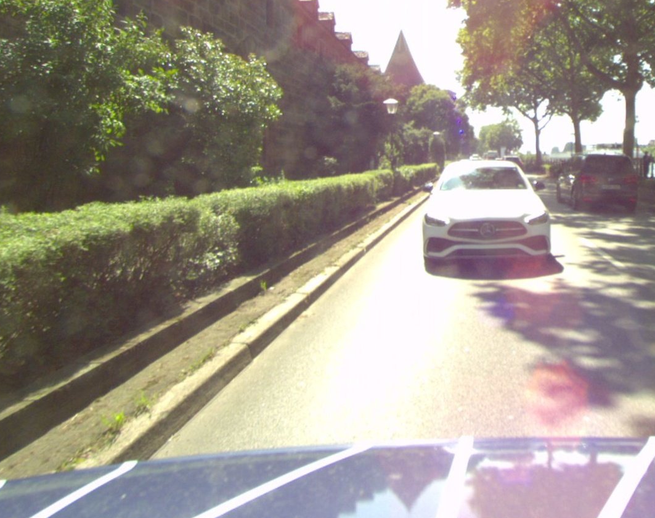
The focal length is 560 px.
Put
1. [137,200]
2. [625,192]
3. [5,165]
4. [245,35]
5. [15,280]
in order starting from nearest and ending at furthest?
[15,280], [5,165], [625,192], [137,200], [245,35]

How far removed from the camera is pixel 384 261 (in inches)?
359

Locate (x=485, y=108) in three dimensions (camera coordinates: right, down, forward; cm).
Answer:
(1830, -1704, 6102)

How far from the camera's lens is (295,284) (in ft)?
23.8

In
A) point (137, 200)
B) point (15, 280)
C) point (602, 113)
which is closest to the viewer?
point (15, 280)

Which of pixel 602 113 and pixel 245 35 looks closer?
pixel 245 35

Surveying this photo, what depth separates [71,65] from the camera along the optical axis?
29.0ft

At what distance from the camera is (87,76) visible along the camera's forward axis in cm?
892

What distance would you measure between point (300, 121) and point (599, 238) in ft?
64.0

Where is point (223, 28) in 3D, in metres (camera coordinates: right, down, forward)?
(-3.26, -7.57, 18.85)

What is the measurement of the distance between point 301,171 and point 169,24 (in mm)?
12808

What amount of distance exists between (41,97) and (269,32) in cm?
1532

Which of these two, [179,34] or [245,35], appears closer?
[179,34]

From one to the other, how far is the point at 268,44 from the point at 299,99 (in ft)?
14.9

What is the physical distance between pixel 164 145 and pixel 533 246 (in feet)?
31.2

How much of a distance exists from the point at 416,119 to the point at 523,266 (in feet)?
211

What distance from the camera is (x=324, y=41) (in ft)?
102

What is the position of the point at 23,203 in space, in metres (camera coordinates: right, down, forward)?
(-4.53, -0.98, 10.21)

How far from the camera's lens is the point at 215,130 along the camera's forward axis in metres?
14.1

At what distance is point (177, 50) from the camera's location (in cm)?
1317

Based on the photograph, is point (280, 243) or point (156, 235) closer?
point (156, 235)

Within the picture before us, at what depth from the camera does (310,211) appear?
8.65 metres

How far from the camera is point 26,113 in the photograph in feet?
26.3
